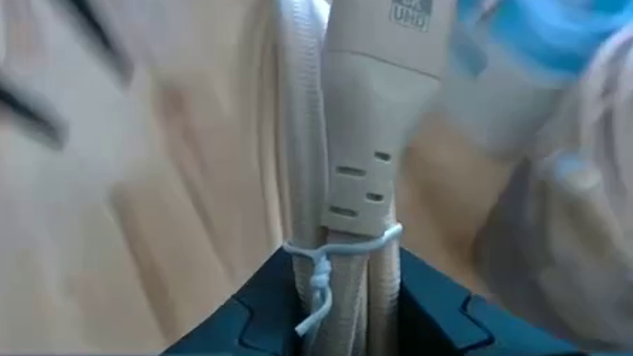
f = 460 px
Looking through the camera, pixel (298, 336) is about 70 mm away.
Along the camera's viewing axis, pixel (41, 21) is 329 mm out.
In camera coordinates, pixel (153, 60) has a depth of 314 mm.
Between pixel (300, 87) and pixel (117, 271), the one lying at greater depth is pixel (117, 271).
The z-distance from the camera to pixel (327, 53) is 66 mm.
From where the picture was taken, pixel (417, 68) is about 67 mm away.
